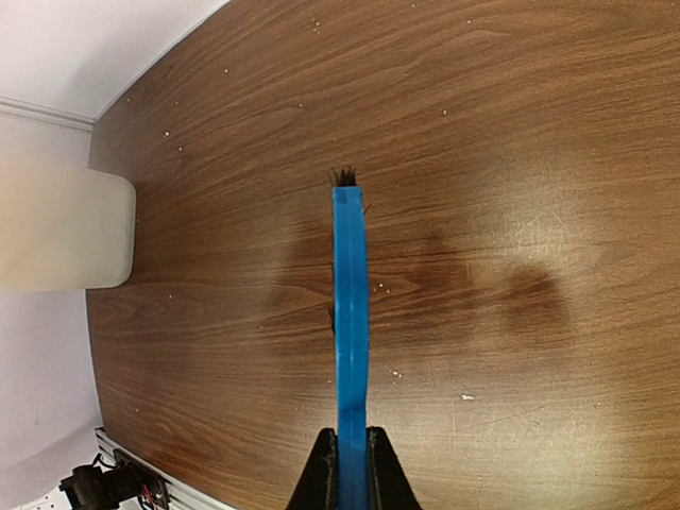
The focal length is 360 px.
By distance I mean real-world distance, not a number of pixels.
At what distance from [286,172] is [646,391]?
362 mm

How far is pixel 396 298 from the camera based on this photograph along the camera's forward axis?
11.09 inches

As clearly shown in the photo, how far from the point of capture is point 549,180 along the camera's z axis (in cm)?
22.5

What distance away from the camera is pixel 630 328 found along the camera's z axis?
0.19 metres

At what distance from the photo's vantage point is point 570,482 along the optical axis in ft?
0.65

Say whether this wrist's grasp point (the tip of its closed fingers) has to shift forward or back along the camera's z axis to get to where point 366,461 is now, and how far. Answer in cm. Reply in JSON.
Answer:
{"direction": "back", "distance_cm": 1.7}

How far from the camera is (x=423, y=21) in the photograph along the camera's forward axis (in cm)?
27.6

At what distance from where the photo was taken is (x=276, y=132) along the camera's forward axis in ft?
1.16

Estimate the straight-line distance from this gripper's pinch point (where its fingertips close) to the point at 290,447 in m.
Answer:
0.28

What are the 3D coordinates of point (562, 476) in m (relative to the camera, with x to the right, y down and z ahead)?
(0.165, 0.170, 0.202)

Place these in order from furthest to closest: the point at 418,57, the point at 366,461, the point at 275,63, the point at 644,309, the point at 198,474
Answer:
the point at 198,474 → the point at 275,63 → the point at 418,57 → the point at 644,309 → the point at 366,461

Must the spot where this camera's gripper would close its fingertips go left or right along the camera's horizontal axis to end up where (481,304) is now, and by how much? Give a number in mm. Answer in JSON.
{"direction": "right", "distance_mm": 97}

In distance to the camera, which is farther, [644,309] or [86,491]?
[86,491]

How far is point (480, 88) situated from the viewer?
0.25m

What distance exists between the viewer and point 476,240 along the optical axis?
25.1 cm

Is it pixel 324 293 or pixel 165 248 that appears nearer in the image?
pixel 324 293

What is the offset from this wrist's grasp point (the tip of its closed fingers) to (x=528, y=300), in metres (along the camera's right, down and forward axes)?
(0.127, -0.021, 0.138)

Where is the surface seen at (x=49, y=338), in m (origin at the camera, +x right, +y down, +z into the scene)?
(-0.609, 0.176, 0.553)

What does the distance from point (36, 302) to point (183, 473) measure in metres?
0.46

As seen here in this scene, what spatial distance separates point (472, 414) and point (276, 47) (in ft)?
1.37

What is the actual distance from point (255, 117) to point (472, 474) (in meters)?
0.41

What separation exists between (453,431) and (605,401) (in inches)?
4.70

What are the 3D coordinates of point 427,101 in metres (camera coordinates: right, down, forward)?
(0.067, -0.124, 0.273)

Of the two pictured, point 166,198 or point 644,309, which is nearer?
point 644,309

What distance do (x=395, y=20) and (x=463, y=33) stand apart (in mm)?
70

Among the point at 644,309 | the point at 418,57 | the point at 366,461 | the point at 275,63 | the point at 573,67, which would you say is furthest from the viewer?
the point at 275,63

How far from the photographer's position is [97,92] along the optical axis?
0.59 m
